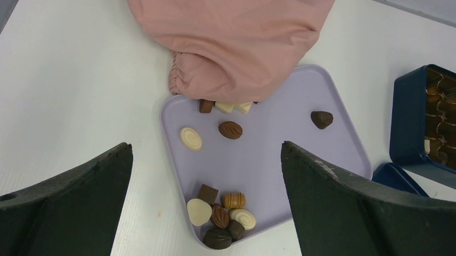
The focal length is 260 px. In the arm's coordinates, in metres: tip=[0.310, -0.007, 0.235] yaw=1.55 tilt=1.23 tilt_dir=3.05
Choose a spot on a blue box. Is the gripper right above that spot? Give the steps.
Blue box: at (409, 156)
Where the gripper would land: (178, 180)
Error right in the picture ≈ 0.366 m
Error up in the picture ≈ 0.035 m
Picture right, in the arm's axes = (cos(yaw), sin(yaw)) = (cos(1.55), sin(1.55)) = (0.021, 1.000)
Picture up, in the arm's axes = (-sin(yaw), cos(yaw)) = (-1.000, 0.021)
Move = error right · picture right + error up · picture up = 0.366 · (0.021, 1.000) + 0.035 · (-1.000, 0.021) = (-0.027, 0.367) m
Target = tip + move = (0.310, -0.007) + (-0.027, 0.367) = (0.283, 0.360) m
Distance to move = √((-0.027)² + 0.367²) = 0.368 m
Lined up (within 0.02 m)? 0.368 ≥ 0.02, so no
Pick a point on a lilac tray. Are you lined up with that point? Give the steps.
Lilac tray: at (235, 165)
Where the gripper would land: (178, 180)
Error right in the picture ≈ 0.084 m
Error up in the picture ≈ 0.021 m
Picture right, in the arm's axes = (cos(yaw), sin(yaw)) = (cos(1.55), sin(1.55)) = (0.021, 1.000)
Picture up, in the arm's axes = (-sin(yaw), cos(yaw)) = (-1.000, 0.021)
Move = error right · picture right + error up · picture up = 0.084 · (0.021, 1.000) + 0.021 · (-1.000, 0.021) = (-0.019, 0.084) m
Target = tip + move = (0.310, -0.007) + (-0.019, 0.084) = (0.291, 0.077) m
Distance to move = √((-0.019)² + 0.084²) = 0.086 m
Lined up (within 0.02 m)? 0.086 ≥ 0.02, so no
